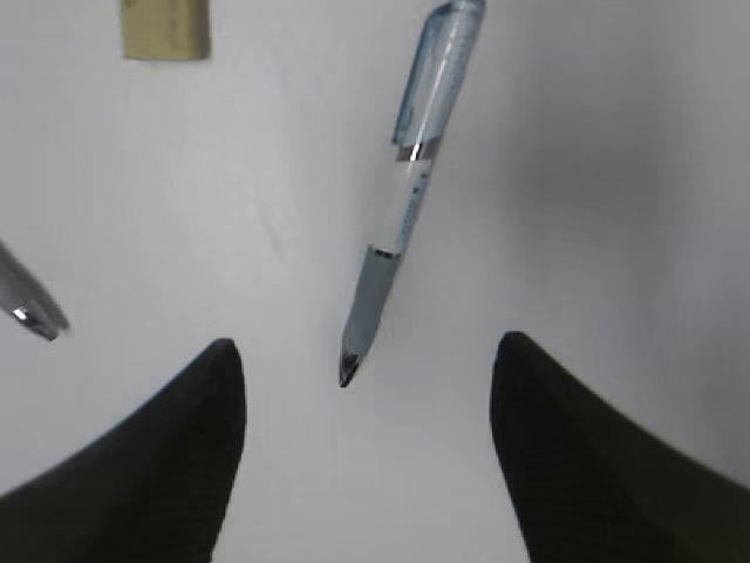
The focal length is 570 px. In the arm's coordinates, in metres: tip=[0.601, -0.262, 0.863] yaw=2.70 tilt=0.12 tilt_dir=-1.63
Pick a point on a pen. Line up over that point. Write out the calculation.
Pen: pixel (451, 26)
Spot straight below the gripper: (376, 264)
Offset right in the image ≈ 0.022 m
Offset up in the image ≈ 0.073 m
Image right, in the arm's axes = (cos(yaw), sin(yaw)) = (cos(2.70), sin(2.70)) = (-0.904, 0.427)
Image up, in the arm's axes = (-sin(yaw), cos(yaw)) = (-0.427, -0.904)
Move = offset right · image right + offset up · image up = 0.022 · (-0.904, 0.427) + 0.073 · (-0.427, -0.904) = (-0.051, -0.057) m
New position = tip + move = (0.601, -0.262) + (-0.051, -0.057) = (0.550, -0.319) m
Length of the move = √((-0.051)² + (-0.057)²) = 0.076 m
Lined up to begin with (within 0.02 m)? 0.076 ≥ 0.02, so no
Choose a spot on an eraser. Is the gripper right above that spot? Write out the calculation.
Eraser: pixel (162, 29)
Spot straight below the gripper: (376, 264)
Offset right in the image ≈ -0.063 m
Offset up in the image ≈ 0.072 m
Image right, in the arm's axes = (cos(yaw), sin(yaw)) = (cos(2.70), sin(2.70)) = (-0.904, 0.427)
Image up, in the arm's axes = (-sin(yaw), cos(yaw)) = (-0.427, -0.904)
Move = offset right · image right + offset up · image up = -0.063 · (-0.904, 0.427) + 0.072 · (-0.427, -0.904) = (0.026, -0.092) m
New position = tip + move = (0.601, -0.262) + (0.026, -0.092) = (0.627, -0.354) m
Length of the move = √(0.026² + (-0.092)²) = 0.096 m
Lined up (within 0.02 m)? 0.096 ≥ 0.02, so no
